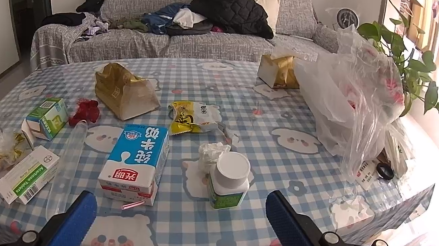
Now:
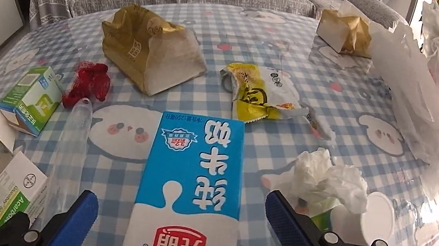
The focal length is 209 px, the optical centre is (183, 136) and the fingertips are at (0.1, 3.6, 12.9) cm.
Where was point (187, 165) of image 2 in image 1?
[134, 146]
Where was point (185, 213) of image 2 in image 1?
[129, 164]
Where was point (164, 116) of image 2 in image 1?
[126, 125]
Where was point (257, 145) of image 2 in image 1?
[183, 146]
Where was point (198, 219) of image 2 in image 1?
[135, 166]
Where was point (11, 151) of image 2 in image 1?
[32, 147]
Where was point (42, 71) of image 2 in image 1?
[57, 100]
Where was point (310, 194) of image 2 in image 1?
[207, 166]
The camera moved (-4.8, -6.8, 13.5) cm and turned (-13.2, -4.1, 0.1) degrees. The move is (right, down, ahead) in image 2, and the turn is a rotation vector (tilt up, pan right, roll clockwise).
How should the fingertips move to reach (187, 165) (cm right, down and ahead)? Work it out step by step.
Match in image 1: (134, 146)
Lens distortion: small
Corrected for the turn = (134, 146) rotated by (13.2, 4.1, -0.1) degrees = (149, 98)
Shift in y = 98 - 165 = -67 px
Pixels from centre = 98 - 136 = -38 px
Depth = (focal length × move down - pixels from centre × move ahead) / shift = (209 × (-6.8) - (-38) × 13.5) / (-67) = (-1421.2 - (-513)) / (-67) = -908.2 / (-67) = 13.6 cm
Right of the camera = (x - centre x) × depth / focal length = (187 - 183) × 13.6 / 209 = 0.3 cm
Down from the camera = (y - centre y) × depth / focal length = (165 - 136) × 13.6 / 209 = 1.9 cm
Offset = (right, down, depth) - fingertips = (0.3, 1.9, 13.6) - (0.1, 3.6, 12.9) = (0.2, -1.7, 0.7) cm
If I closed now, would that point be between the fingertips? maybe
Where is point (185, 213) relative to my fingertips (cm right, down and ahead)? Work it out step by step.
Match in image 1: (129, 164)
Lens distortion: small
Corrected for the turn = (129, 164) rotated by (13.2, 4.1, -0.1) degrees = (145, 116)
Shift in y = 116 - 213 = -97 px
Pixels from centre = 116 - 136 = -20 px
Depth = (focal length × move down - pixels from centre × move ahead) / shift = (209 × (-6.8) - (-20) × 13.5) / (-97) = (-1421.2 - (-270)) / (-97) = -1151.2 / (-97) = 11.9 cm
Right of the camera ≈ 0.1 cm
Down from the camera ≈ 4.7 cm
Offset = (right, down, depth) - fingertips = (0.1, 4.7, 11.9) - (0.1, 3.6, 12.9) = (0.0, 1.1, -1.0) cm
If I closed now, would that point be between the fingertips? yes
